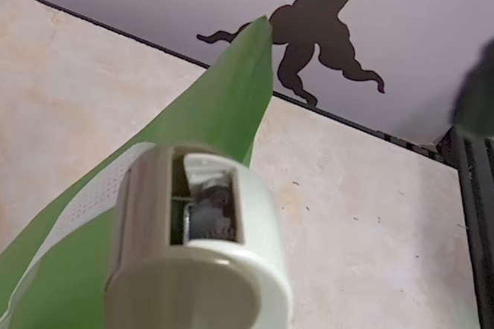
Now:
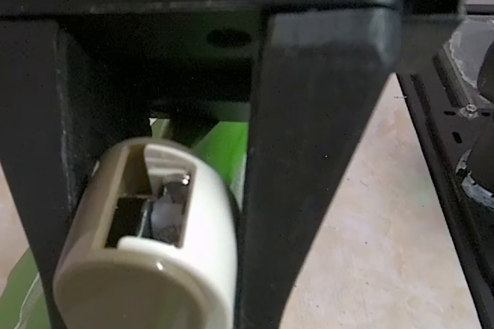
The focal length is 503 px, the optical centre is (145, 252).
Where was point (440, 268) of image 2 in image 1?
out of view
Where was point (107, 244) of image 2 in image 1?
moved
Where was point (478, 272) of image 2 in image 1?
out of view
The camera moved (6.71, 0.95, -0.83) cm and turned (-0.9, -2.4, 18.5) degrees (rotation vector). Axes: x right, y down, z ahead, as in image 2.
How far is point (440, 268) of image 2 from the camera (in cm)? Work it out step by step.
Match in image 1: out of view, so can't triangulate
Depth by eye ≈ 39.7 cm
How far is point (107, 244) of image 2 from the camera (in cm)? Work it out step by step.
Match in image 1: it moved, so can't triangulate
Depth by eye ≈ 8.7 cm
